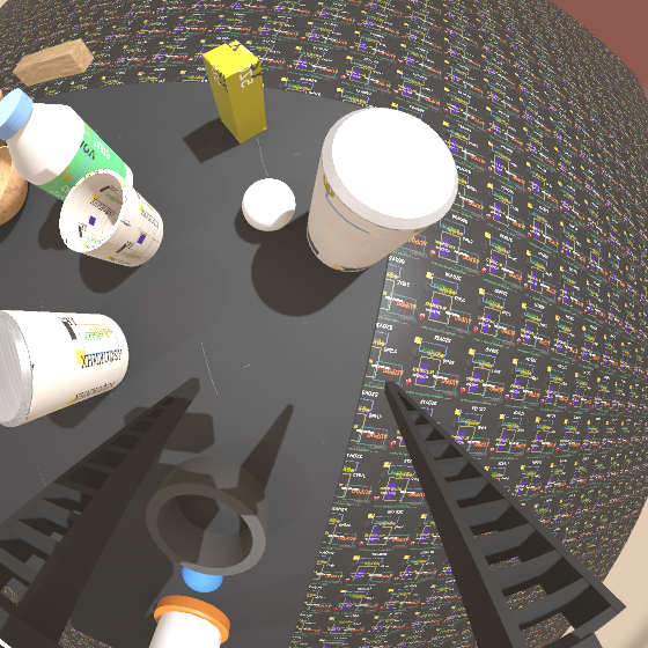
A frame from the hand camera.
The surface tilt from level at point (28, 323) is 90°.
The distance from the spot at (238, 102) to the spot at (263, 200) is 81 mm.
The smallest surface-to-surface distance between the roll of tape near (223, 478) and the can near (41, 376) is 85 mm.
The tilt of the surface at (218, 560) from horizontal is 90°.
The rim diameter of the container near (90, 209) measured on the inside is 53 mm.
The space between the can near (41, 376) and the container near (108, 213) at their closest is 43 mm.
